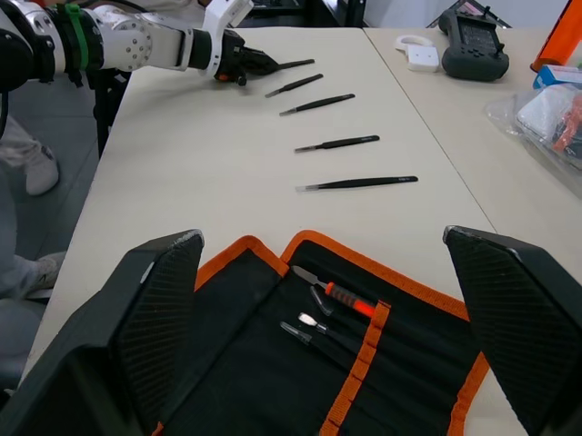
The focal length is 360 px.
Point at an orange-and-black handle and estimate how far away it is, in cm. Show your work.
Position in the image: (338, 292)
Edges: (327, 286), (373, 312)
Apparent size = sqrt((373 - 327)**2 + (312 - 286)**2) = 53 px
Real size ~ 3.8 cm
Distance from the camera = focal length * real size / apparent size = 360 * 3.8 / 53 = 25.8 cm
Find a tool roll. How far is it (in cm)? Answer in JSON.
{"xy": [398, 371], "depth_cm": 23.7}
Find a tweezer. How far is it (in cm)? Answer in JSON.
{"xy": [376, 181], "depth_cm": 37.7}
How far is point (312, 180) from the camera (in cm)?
37.7
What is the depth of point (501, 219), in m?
0.351
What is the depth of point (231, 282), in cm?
27.2
